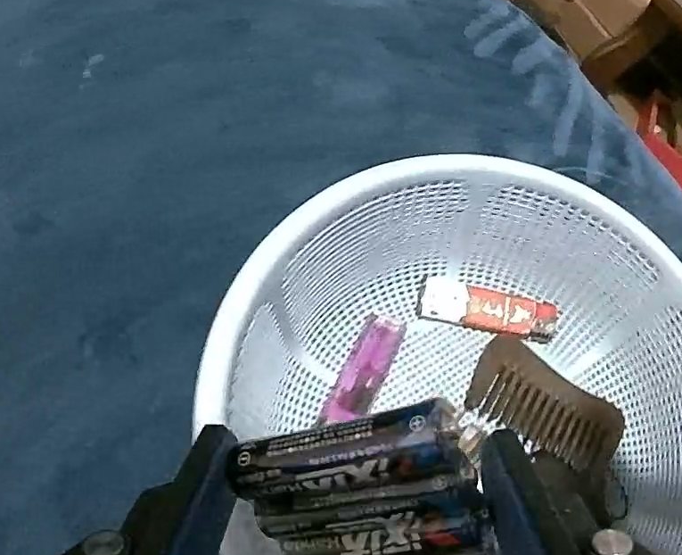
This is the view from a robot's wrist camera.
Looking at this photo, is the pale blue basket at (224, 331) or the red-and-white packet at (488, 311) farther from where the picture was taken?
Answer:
The red-and-white packet
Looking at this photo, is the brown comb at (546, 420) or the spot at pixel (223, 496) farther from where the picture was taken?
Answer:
The brown comb at (546, 420)
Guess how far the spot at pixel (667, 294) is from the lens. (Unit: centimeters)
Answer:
Approximately 25.6 centimeters
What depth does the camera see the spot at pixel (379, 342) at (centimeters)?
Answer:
Approximately 28.3 centimeters
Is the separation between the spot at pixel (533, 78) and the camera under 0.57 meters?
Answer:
Yes
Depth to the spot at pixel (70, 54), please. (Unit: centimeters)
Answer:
Approximately 37.8 centimeters
